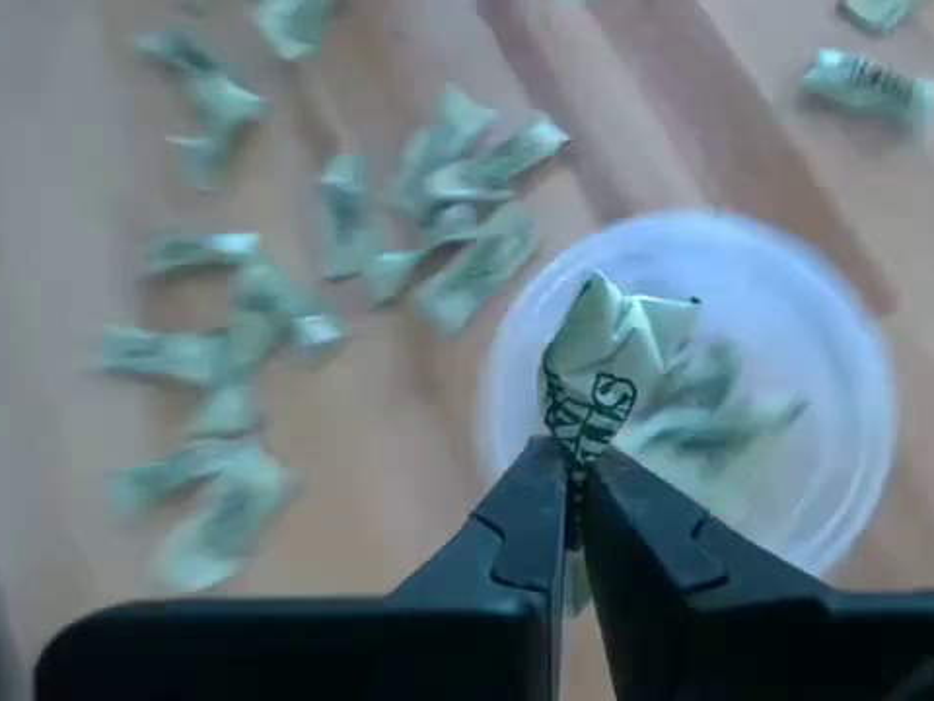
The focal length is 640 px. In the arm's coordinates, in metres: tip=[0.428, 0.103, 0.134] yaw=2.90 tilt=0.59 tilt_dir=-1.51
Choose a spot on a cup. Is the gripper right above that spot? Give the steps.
Cup: pixel (800, 421)
Spot straight below the gripper: (619, 472)
Error right in the picture ≈ 0.068 m
Error up in the picture ≈ 0.018 m
Picture right, in the arm's axes = (cos(yaw), sin(yaw)) = (cos(2.90), sin(2.90)) = (-0.971, 0.239)
Picture up, in the arm's axes = (-sin(yaw), cos(yaw)) = (-0.239, -0.971)
Move = error right × picture right + error up × picture up = 0.068 × (-0.971, 0.239) + 0.018 × (-0.239, -0.971) = (-0.070, -0.001) m
Target = tip + move = (0.428, 0.103) + (-0.070, -0.001) = (0.358, 0.102) m
Distance to move = √((-0.070)² + (-0.001)²) = 0.070 m
Lined up (within 0.02 m)? 0.070 ≥ 0.02, so no
